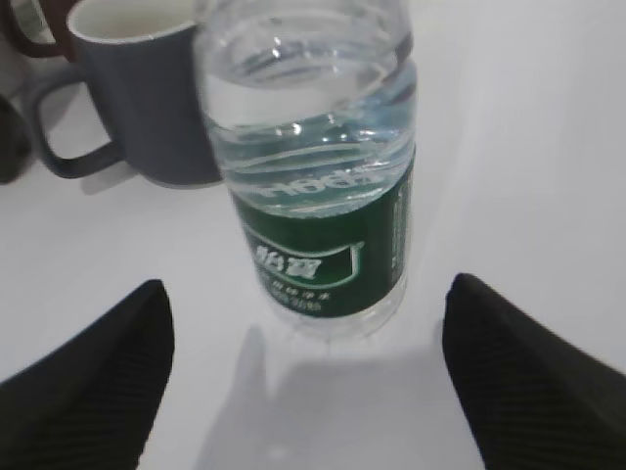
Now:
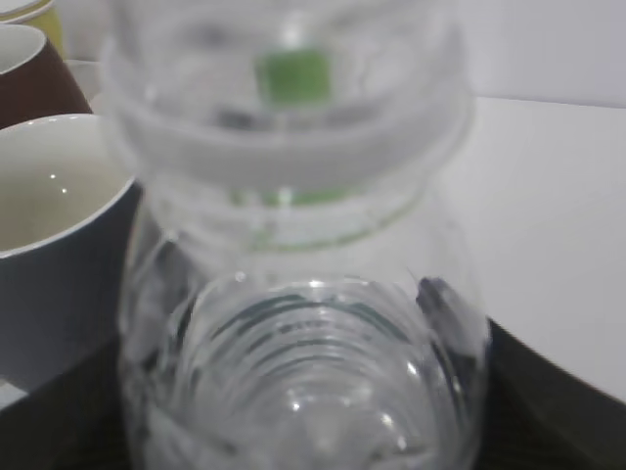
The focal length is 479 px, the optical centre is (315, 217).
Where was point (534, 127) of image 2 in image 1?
out of view
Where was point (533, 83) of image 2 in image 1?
out of view
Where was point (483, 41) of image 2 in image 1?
out of view
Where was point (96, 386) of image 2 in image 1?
on the gripper
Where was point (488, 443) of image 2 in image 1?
on the gripper
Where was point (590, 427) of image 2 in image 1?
on the gripper
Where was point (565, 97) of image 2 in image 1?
out of view
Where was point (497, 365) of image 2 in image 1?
on the gripper
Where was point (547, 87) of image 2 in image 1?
out of view
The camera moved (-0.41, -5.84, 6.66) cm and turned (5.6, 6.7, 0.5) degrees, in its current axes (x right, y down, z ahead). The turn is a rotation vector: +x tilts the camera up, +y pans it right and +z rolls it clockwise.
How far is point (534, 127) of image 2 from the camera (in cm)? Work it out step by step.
Match in image 1: out of view, so can't triangulate
Depth by eye ≈ 24.2 cm
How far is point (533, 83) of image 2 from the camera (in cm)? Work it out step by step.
Match in image 1: out of view, so can't triangulate
Depth by eye ≈ 29.5 cm
